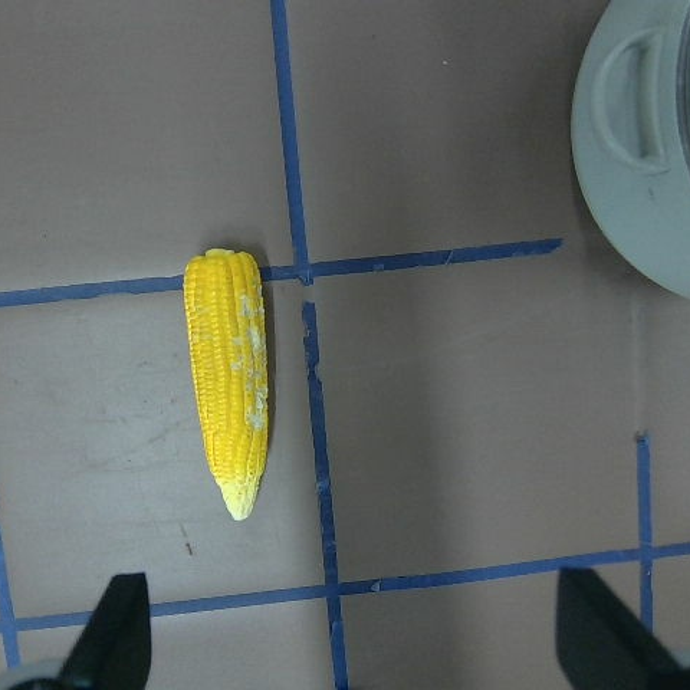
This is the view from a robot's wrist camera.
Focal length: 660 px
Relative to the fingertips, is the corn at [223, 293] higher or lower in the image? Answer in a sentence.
In the image, the corn at [223, 293] appears higher than the fingertips.
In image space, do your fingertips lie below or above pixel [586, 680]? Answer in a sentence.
In the image, the fingertips are above pixel [586, 680].
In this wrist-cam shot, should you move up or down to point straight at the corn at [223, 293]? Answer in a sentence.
It has to go up to point at the corn.
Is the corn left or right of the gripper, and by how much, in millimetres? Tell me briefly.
Roughly 59mm to the left for the corn.
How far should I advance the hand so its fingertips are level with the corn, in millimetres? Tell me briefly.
About 278mm along the axis.
